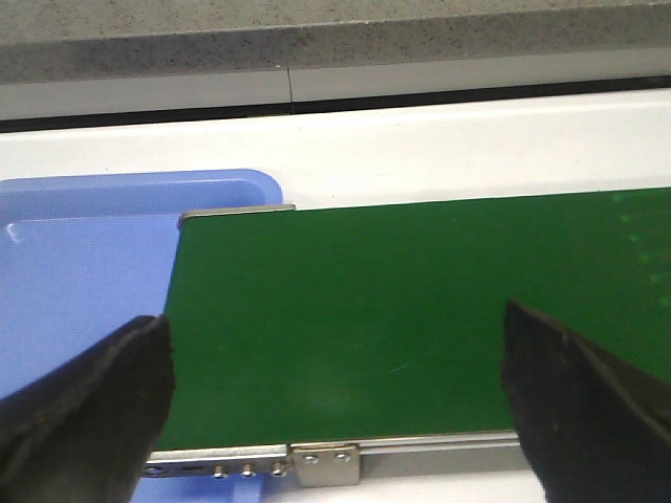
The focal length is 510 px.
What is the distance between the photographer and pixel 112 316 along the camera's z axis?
37.8cm

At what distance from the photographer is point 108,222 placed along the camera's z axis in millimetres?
432

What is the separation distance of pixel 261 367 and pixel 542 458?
0.662ft

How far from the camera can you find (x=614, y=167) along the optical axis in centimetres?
44.1

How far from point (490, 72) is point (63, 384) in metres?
0.487

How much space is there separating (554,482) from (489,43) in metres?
0.439

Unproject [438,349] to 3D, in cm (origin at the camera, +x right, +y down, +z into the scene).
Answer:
(5.5, 6.6, 27.9)

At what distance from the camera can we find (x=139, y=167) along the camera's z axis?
18.67 inches

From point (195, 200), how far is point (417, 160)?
0.197 metres

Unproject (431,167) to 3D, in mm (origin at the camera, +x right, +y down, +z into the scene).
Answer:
(84, -54, 456)

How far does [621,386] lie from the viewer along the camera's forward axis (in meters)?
0.076

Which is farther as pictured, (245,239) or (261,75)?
(261,75)

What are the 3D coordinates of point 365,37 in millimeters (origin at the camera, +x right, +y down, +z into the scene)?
(25, -167, 450)

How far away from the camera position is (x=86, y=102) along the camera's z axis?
500mm

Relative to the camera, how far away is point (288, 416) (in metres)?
0.261

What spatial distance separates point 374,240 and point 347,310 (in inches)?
2.07

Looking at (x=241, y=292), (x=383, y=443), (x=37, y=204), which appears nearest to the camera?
(x=383, y=443)

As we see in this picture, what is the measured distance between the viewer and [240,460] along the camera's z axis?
251mm

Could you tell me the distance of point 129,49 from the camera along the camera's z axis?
0.452 metres

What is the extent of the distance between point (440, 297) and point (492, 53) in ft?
0.914

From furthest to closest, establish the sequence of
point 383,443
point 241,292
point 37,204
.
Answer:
1. point 37,204
2. point 241,292
3. point 383,443

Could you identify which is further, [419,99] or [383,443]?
[419,99]
